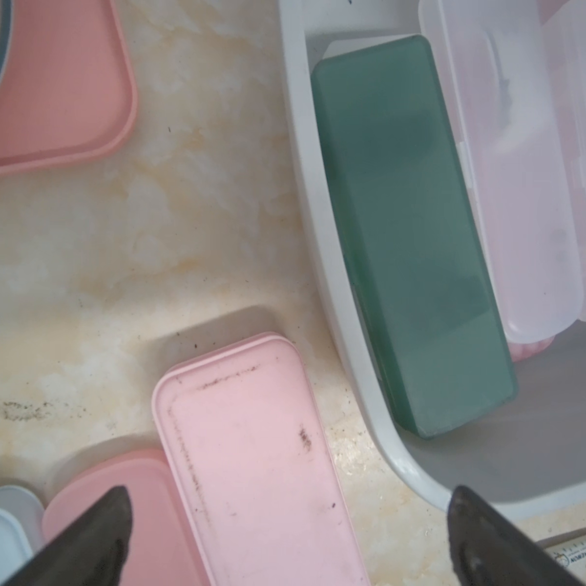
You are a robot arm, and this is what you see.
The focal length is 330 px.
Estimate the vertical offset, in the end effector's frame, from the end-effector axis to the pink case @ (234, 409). Down: 4.4 cm
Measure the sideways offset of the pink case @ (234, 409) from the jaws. Left: 2.5 cm
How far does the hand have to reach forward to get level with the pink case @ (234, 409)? Roughly 7.9 cm
